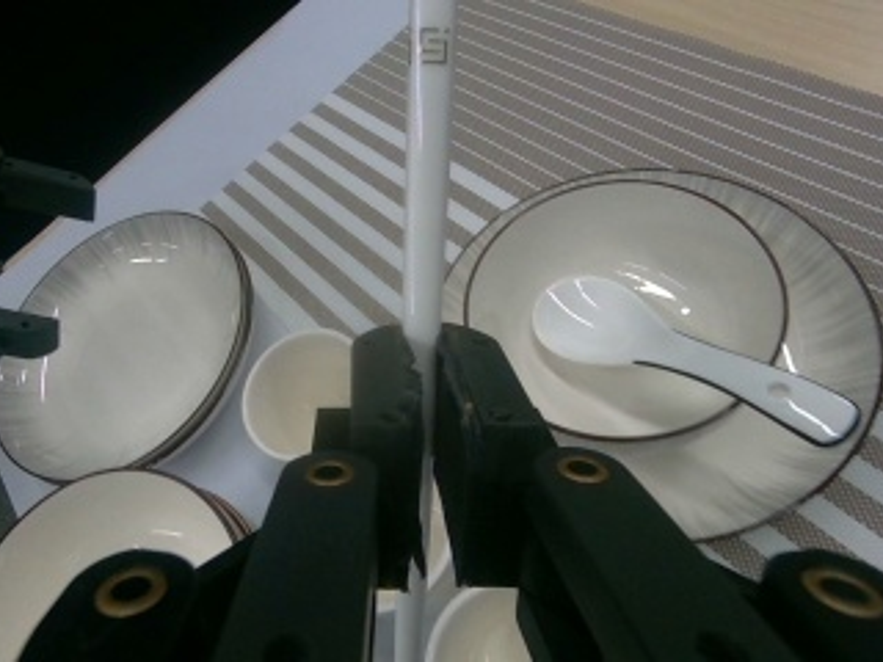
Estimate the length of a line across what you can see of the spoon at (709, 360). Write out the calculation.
True size ~ 12.8 cm
Edges: (536, 301), (857, 412)
Apparent size = sqrt((857 - 536)**2 + (412 - 301)**2) = 340 px
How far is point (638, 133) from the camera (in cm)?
34.7
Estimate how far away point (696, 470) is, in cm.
25.1
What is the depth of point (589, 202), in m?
0.259
